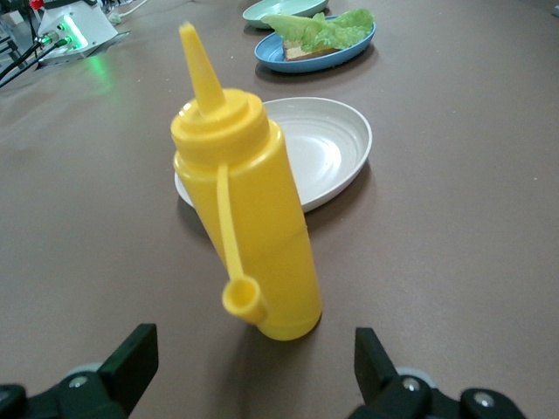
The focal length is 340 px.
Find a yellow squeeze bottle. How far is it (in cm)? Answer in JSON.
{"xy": [231, 163], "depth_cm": 13.0}
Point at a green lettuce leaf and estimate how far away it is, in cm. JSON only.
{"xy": [341, 32], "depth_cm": 51.1}
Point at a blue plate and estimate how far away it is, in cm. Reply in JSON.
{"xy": [268, 51], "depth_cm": 57.6}
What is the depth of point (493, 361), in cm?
18.4
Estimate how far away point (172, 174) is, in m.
0.392
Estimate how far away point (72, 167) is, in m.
0.461
